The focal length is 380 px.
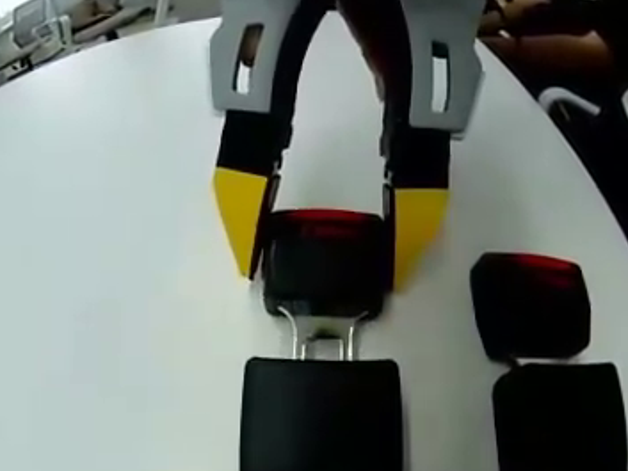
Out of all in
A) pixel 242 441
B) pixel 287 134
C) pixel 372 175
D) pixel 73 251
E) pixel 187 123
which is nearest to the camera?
pixel 242 441

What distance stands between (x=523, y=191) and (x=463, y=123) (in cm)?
12.8

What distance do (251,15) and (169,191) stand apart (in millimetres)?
124

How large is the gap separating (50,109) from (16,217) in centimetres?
20.8

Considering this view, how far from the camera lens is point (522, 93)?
34.2cm

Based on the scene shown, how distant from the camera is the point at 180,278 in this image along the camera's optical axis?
170 millimetres

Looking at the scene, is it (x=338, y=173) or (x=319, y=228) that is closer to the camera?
(x=319, y=228)

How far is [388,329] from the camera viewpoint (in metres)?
0.154

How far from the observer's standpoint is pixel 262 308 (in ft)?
0.522

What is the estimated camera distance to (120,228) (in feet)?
0.633

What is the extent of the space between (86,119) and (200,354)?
0.916 feet

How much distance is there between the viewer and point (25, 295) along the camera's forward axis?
0.163m

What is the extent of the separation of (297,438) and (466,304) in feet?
0.350

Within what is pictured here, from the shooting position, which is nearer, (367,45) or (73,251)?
(367,45)

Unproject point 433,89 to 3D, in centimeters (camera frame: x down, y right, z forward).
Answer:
(-5.5, 4.2, 12.6)

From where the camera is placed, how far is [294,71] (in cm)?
13.8

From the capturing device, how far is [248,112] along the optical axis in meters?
0.133

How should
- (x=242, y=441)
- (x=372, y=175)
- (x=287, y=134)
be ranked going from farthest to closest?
(x=372, y=175)
(x=287, y=134)
(x=242, y=441)

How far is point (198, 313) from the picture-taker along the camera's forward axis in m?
0.157

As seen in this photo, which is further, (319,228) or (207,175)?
(207,175)

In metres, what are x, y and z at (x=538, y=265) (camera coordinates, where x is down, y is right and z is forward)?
(0.008, 0.095, 0.141)

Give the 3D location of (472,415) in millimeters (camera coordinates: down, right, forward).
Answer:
(69, 65, 128)

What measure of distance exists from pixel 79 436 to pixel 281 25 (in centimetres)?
17.6
